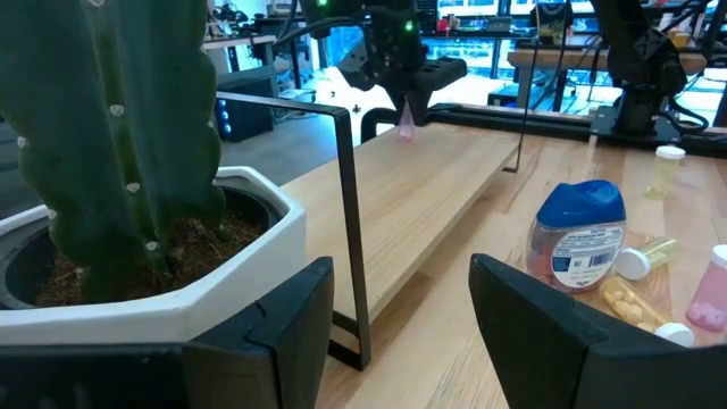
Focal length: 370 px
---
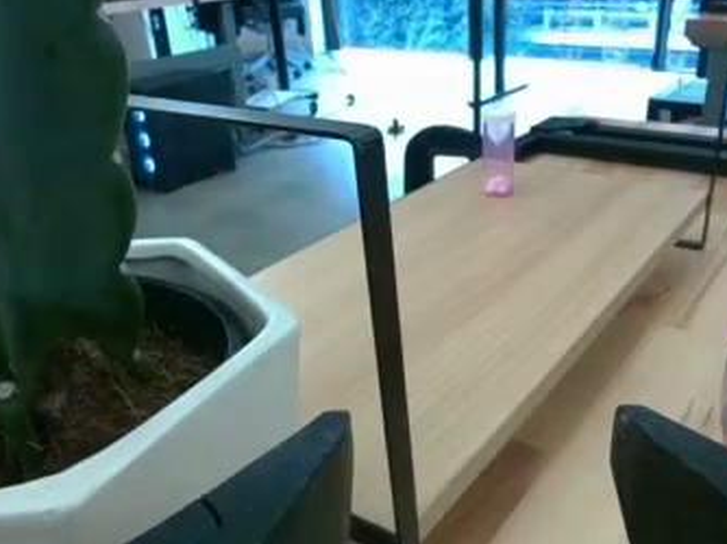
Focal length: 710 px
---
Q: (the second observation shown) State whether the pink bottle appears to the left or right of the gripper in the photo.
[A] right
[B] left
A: A
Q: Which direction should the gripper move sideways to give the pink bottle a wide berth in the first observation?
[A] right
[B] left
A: B
